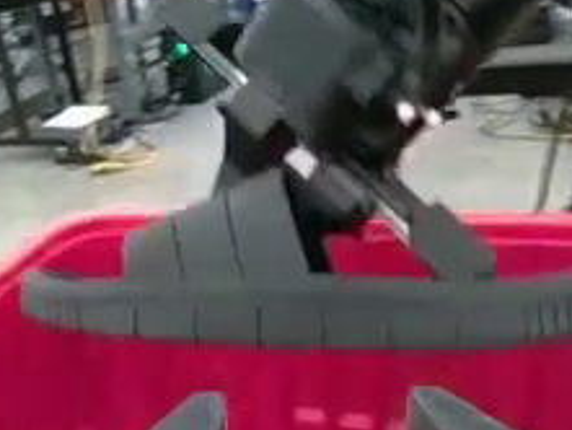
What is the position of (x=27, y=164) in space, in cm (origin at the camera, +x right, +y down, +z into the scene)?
(-134.5, -25.9, 429.2)

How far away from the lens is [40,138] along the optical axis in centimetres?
433.5

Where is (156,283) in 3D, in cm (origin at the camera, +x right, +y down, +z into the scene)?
(-5.0, 2.7, 32.0)

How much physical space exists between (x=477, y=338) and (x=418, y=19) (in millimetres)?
122

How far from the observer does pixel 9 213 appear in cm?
363.5

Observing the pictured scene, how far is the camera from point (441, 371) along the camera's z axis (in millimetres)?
509

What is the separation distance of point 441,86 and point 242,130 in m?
0.081

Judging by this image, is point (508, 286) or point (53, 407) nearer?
point (508, 286)

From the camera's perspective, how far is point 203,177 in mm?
3729

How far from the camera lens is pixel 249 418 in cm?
57.3

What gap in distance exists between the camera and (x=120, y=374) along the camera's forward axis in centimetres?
58.1

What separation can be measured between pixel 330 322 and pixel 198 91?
4.808 m

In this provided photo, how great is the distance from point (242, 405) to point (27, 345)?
154mm

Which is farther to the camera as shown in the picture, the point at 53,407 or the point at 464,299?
the point at 53,407

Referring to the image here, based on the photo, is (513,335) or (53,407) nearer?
(513,335)

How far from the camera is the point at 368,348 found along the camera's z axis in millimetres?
306

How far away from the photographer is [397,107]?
31.8cm

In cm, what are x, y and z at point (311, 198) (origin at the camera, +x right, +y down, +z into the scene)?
(0.9, -0.6, 33.0)

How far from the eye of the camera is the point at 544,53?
111.6 cm

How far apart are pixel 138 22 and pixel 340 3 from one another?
4.680 m

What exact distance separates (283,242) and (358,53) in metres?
0.074
